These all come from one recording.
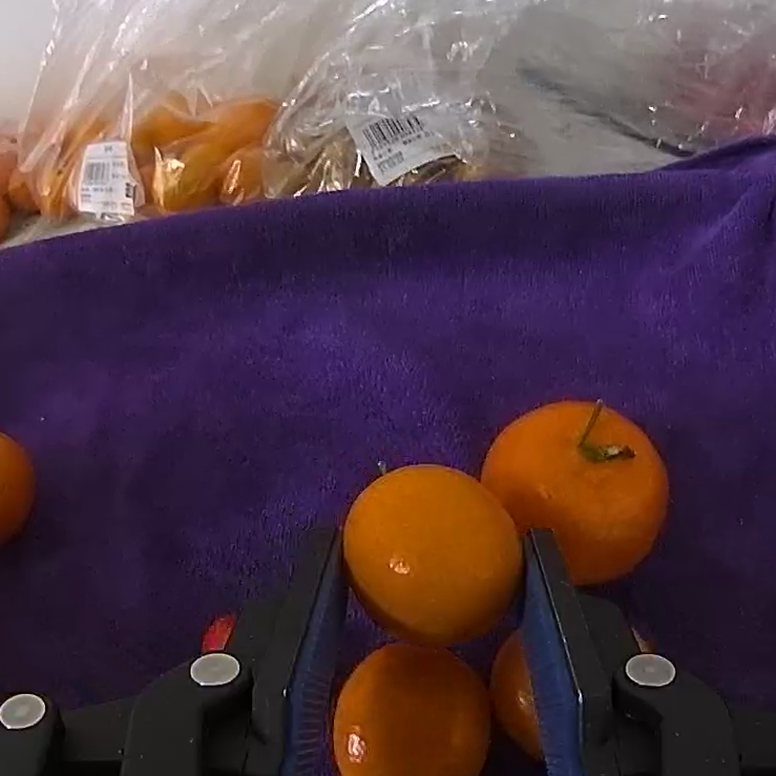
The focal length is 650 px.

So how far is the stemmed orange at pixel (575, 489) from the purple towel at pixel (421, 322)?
0.098 m.

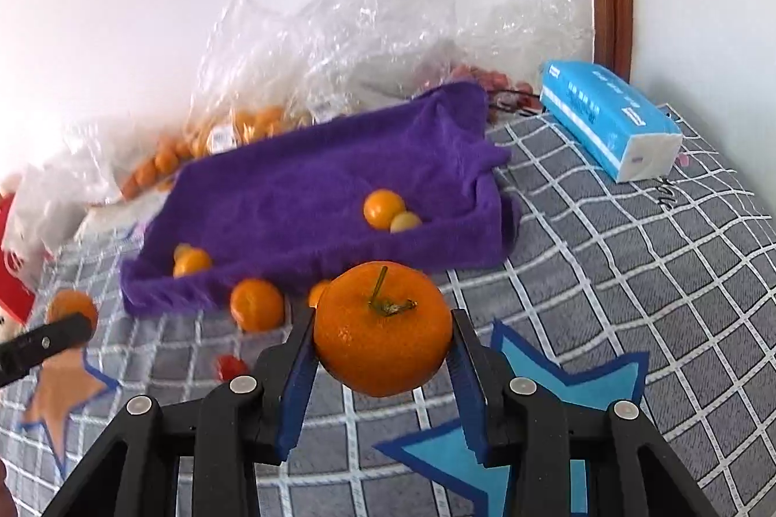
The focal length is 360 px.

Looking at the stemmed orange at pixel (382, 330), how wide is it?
0.042 m.

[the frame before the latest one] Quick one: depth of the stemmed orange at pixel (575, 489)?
0.128 m.

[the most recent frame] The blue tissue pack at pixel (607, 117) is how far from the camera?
0.264 m.

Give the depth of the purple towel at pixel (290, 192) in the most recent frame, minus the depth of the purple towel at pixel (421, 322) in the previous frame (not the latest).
0.154 m.

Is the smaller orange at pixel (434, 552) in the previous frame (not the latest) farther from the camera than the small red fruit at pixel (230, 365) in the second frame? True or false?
False.

